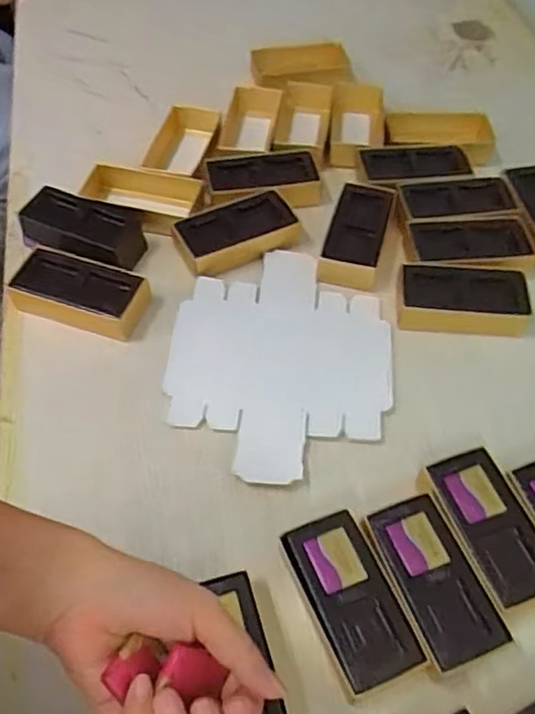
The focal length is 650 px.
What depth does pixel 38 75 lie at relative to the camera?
850mm

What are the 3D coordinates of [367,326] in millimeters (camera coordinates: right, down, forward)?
(91, -27, 587)

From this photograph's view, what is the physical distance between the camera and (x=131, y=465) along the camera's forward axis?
0.514 meters

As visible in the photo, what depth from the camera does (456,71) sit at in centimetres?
81.2

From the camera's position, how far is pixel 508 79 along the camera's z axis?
0.819 meters

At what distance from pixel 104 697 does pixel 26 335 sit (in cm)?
36.8

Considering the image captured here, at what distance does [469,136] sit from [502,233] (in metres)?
0.169

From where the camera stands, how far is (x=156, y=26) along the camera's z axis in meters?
0.890

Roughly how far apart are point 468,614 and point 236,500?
7.22 inches

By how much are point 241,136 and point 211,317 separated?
0.938ft

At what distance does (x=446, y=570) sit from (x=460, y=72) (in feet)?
2.079

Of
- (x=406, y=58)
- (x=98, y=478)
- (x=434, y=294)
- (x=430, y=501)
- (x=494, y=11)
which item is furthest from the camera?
(x=494, y=11)

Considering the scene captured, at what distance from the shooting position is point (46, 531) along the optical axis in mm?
304

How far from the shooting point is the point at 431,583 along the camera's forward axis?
42.9 centimetres

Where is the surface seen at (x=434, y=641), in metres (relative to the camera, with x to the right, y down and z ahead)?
(0.107, 0.183, 0.408)

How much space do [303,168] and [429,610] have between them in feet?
1.446

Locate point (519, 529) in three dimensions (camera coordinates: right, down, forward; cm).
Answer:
(17.6, 12.1, 44.6)

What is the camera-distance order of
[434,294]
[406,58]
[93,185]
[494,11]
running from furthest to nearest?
[494,11] → [406,58] → [93,185] → [434,294]

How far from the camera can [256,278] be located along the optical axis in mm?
628

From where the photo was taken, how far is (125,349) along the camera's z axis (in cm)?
57.7

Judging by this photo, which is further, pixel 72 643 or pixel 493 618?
pixel 493 618

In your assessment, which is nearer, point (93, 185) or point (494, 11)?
point (93, 185)

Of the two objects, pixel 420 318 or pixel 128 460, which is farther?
pixel 420 318
